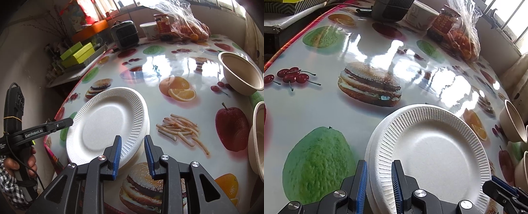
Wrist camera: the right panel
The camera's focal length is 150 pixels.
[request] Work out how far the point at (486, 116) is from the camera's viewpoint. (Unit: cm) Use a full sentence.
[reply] In this image, the depth of the point at (486, 116) is roughly 32.7 centimetres.
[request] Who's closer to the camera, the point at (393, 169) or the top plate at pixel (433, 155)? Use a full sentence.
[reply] Checking the point at (393, 169) against the top plate at pixel (433, 155), the one with less depth is the point at (393, 169).
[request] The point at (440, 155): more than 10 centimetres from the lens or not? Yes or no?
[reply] Yes.
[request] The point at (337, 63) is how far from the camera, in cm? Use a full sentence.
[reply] The depth of the point at (337, 63) is 21.3 centimetres.
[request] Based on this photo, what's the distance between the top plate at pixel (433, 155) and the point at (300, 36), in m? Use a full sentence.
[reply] The real-world distance between the top plate at pixel (433, 155) and the point at (300, 36) is approximately 0.298 metres.
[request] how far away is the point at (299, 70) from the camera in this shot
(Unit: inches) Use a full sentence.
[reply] The point at (299, 70) lies at roughly 6.9 inches from the camera.
